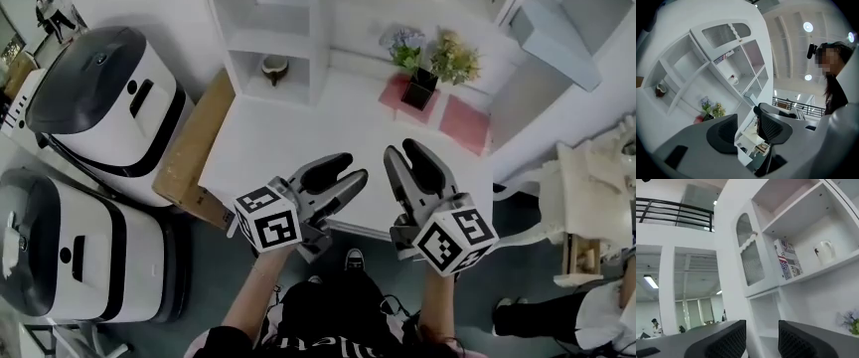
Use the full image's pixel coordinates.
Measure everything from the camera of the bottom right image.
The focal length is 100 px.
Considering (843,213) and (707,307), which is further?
(707,307)

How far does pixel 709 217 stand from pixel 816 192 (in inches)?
110.26

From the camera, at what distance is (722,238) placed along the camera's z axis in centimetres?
181.3

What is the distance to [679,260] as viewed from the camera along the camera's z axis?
223.7 cm

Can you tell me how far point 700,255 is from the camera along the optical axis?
2.21 meters

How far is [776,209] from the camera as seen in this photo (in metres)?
0.78

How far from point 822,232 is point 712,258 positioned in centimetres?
242.5

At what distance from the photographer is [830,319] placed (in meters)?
0.44

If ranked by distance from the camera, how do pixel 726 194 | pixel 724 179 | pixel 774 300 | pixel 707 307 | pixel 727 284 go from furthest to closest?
1. pixel 707 307
2. pixel 724 179
3. pixel 726 194
4. pixel 727 284
5. pixel 774 300

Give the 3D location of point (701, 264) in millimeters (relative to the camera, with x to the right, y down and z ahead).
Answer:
(-1220, -99, 2683)

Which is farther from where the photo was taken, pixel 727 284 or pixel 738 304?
pixel 727 284

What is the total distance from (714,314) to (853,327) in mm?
7079

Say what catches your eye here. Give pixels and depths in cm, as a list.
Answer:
- cup (824, 251): 32.8 cm

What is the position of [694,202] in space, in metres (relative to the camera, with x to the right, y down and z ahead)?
(-2.133, -2.521, 3.457)

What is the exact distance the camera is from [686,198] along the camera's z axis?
3213mm

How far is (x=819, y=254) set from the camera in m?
0.35

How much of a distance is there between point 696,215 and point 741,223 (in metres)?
2.38

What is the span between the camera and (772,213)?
78.9 centimetres
